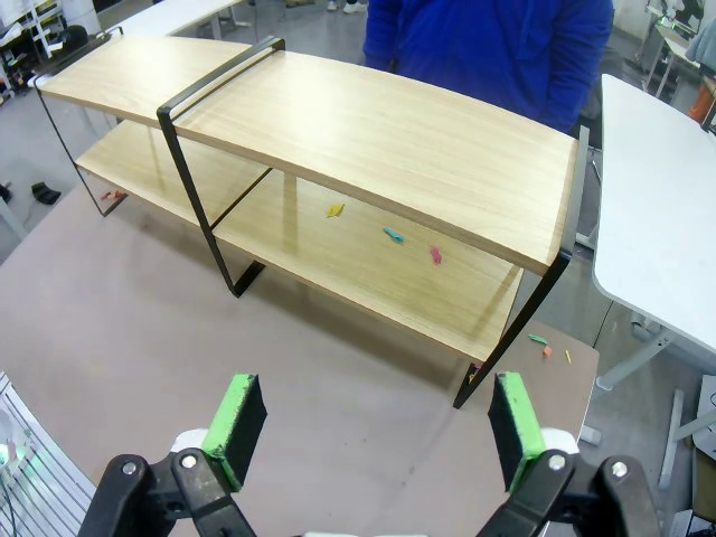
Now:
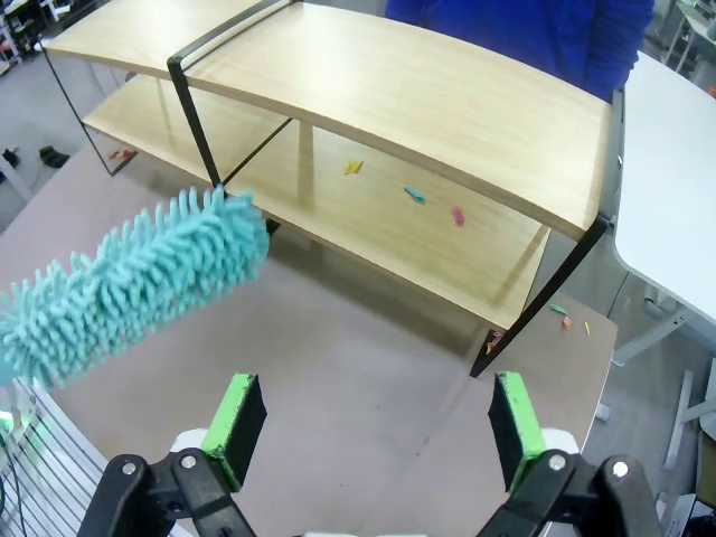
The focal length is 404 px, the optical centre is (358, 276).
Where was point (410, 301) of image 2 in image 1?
[393, 337]
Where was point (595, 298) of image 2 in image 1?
[582, 325]
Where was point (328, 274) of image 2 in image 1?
[314, 313]
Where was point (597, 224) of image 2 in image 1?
[560, 259]
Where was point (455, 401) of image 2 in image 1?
[440, 431]
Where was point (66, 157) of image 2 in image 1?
[58, 194]
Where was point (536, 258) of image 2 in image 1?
[511, 292]
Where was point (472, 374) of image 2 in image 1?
[455, 405]
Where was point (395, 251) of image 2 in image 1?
[375, 290]
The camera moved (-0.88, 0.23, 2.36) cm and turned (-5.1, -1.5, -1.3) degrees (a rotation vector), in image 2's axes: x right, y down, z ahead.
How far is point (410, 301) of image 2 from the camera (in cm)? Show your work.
In image 1: (393, 337)
Lens distortion: small
With the camera's turn undone = (393, 337) rotated by (5.1, 1.5, 1.3) degrees = (402, 302)
Parallax in x = 402 - 410 = -8 px, too small to triangulate
Depth by eye: about 59.9 cm
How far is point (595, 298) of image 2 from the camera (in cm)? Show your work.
In image 1: (582, 325)
Lens distortion: too large to triangulate
Depth by eye: about 144.7 cm
